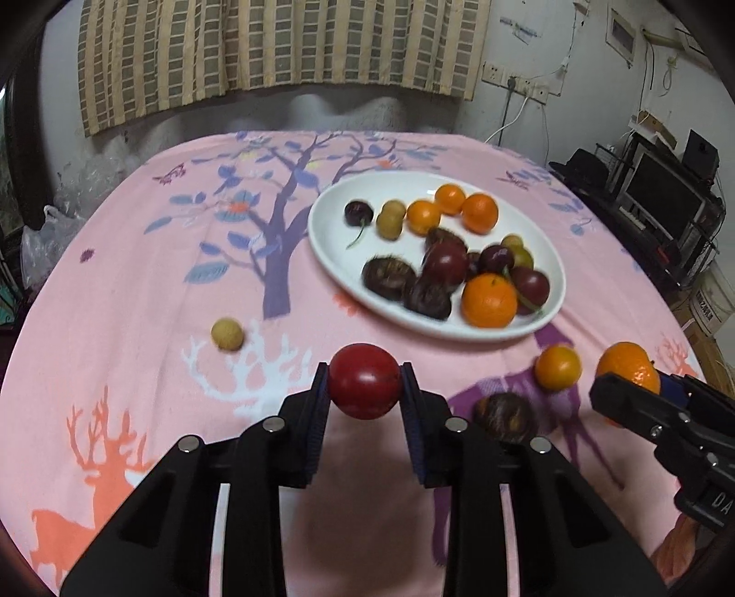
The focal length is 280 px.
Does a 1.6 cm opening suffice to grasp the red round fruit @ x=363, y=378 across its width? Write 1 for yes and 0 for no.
0

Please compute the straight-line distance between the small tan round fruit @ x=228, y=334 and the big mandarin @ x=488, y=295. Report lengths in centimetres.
18.3

